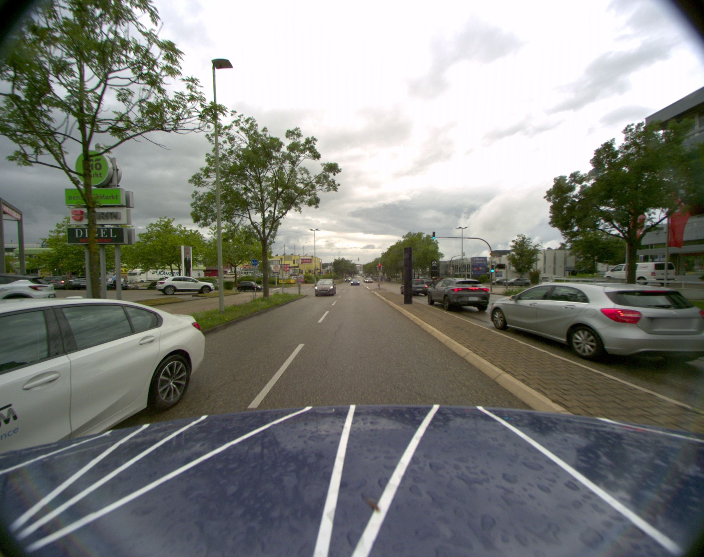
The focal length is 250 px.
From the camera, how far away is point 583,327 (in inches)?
177

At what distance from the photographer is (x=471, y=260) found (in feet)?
212

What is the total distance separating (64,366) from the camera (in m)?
2.12

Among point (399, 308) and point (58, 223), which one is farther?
point (58, 223)

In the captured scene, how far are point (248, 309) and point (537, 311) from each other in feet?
37.7

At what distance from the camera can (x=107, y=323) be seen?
107 inches

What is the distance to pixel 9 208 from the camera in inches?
640

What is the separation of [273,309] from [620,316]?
13.3m

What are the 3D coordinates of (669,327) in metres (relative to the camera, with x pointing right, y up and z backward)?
(4.89, -0.71, -3.83)

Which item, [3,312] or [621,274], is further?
[621,274]

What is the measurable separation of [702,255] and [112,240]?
48381 millimetres

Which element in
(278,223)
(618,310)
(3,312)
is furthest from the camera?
(278,223)

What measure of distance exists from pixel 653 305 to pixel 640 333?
667 mm

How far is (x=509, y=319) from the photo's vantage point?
670 cm

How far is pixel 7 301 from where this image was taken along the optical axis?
9.69 m

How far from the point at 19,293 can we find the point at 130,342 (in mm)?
12378

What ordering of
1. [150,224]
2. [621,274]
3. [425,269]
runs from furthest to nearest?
[425,269] → [150,224] → [621,274]

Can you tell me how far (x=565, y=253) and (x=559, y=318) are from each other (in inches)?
2837

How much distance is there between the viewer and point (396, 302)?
49.4ft

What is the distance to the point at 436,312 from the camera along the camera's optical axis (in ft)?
35.0

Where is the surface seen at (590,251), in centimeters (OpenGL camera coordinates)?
(5000, 613, -5212)

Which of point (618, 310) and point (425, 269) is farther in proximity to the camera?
point (425, 269)

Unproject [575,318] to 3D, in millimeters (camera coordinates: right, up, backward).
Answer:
(4237, -707, -4720)
